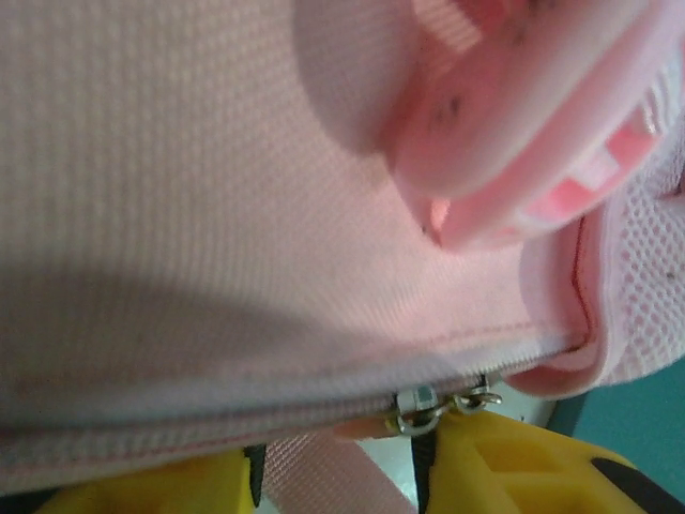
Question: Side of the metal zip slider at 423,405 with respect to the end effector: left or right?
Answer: Right.

